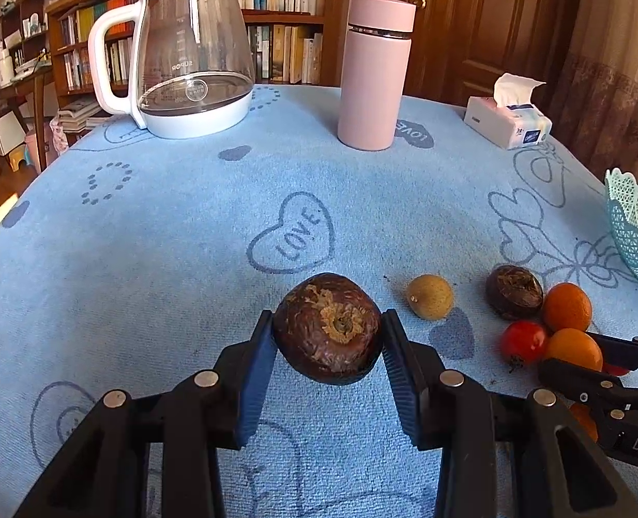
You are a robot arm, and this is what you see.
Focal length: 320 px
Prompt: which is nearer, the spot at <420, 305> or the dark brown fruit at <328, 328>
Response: The dark brown fruit at <328, 328> is closer.

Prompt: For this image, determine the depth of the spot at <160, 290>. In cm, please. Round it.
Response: Around 18 cm.

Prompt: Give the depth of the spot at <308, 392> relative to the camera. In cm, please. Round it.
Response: Looks like 15 cm.

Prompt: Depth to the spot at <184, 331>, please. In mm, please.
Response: The camera is 164 mm from the spot at <184, 331>.

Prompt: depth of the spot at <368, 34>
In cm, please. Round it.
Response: 24 cm, roughly.

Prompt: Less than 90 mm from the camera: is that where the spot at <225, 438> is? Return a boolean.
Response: True

